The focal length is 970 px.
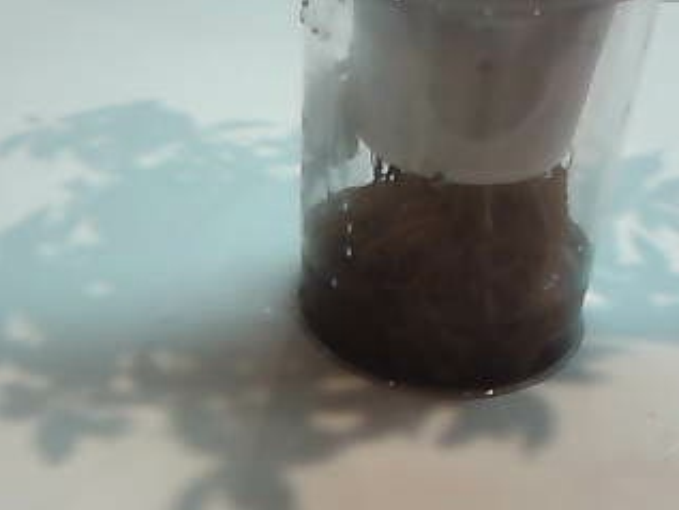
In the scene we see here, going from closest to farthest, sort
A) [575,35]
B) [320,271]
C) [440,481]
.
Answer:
[575,35] < [440,481] < [320,271]

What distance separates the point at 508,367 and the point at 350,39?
0.115 m

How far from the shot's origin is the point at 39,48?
538mm

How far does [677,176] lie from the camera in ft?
1.452

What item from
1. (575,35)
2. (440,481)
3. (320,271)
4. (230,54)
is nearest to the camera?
(575,35)

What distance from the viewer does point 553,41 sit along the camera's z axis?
0.841 feet

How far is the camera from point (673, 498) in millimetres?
279

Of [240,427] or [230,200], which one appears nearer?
[240,427]

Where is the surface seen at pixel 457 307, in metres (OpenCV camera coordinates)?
(0.037, 0.016, 0.301)

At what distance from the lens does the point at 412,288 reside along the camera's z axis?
0.987 ft

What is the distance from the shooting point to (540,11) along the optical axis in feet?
0.811

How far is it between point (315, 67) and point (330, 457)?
0.116 m

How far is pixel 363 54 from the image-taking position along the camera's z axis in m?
0.272

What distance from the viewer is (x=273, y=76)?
0.519m

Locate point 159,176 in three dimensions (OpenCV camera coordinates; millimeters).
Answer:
(-78, -34, 425)

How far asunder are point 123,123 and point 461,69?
246mm

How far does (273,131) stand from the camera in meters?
0.466

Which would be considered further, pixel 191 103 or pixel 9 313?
pixel 191 103

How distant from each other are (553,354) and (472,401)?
34 millimetres

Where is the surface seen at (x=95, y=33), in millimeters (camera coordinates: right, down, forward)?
(-137, -124, 559)

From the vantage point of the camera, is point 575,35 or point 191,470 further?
point 191,470

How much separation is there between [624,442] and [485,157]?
9.9cm

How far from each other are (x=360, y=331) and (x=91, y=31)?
1.064ft
